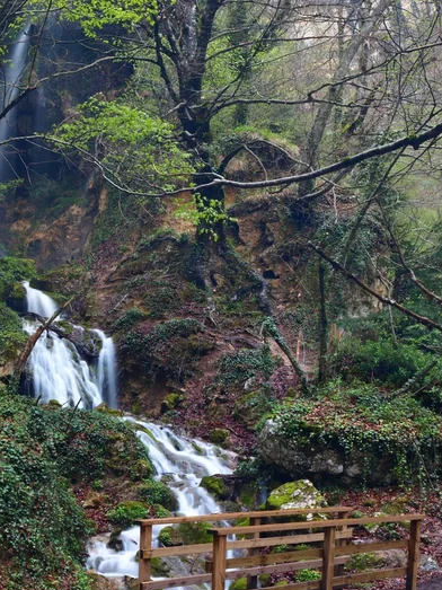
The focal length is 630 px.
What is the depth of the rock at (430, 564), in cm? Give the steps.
Endpoints: (418, 567), (439, 567)
True size ≈ 32.0 cm
Size in the image = 439 - 418 = 21 px
Depth = focal length × true size / size in the image = 630 × 32.0 / 21 = 960.0 cm
